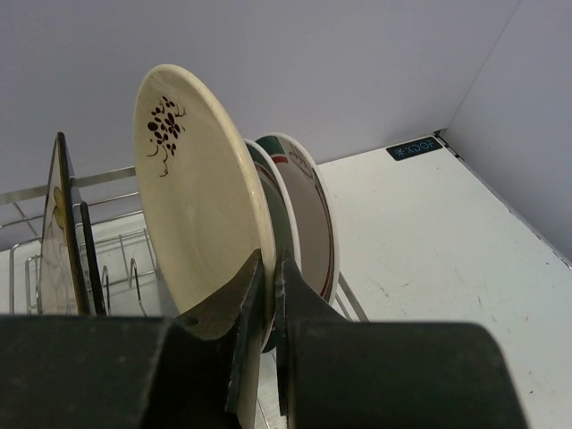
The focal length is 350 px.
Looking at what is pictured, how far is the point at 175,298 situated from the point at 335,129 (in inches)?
15.71

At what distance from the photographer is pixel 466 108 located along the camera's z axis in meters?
0.627

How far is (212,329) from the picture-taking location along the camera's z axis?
0.224 feet

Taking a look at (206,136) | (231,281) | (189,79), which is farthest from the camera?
(206,136)

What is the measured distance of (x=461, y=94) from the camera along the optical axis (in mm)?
613

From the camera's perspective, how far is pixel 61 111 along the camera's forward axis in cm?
34.1

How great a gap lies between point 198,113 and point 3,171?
31.9 centimetres

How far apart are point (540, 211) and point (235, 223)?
0.583 metres

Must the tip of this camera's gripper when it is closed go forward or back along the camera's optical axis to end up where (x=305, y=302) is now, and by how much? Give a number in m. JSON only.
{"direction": "back", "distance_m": 0.060}

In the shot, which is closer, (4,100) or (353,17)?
(4,100)

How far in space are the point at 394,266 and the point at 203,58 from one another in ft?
1.132

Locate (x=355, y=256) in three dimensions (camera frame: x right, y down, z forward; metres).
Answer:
(0.093, 0.049, 0.473)

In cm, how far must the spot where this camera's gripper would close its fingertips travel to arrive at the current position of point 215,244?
6.0

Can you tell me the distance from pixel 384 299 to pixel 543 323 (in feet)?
0.679

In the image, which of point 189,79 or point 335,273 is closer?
point 189,79

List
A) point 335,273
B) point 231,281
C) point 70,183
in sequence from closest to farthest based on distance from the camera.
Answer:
point 231,281
point 70,183
point 335,273

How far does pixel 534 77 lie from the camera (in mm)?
515

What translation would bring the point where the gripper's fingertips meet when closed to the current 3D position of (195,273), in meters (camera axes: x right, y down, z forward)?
(-0.050, 0.017, 0.068)

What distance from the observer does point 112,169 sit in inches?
16.47

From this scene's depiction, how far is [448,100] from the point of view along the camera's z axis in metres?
0.609

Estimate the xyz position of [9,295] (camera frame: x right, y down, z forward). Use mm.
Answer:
(-312, 85, 390)

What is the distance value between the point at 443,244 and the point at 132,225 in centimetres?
43.3

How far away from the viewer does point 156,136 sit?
0.205 meters

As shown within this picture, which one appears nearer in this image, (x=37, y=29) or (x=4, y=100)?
(x=37, y=29)

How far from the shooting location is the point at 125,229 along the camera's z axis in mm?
457

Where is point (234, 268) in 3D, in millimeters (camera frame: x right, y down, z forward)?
(-27, 25, 183)

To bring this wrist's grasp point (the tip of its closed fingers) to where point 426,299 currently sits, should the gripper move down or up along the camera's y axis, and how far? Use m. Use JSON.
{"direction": "down", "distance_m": 0.086}
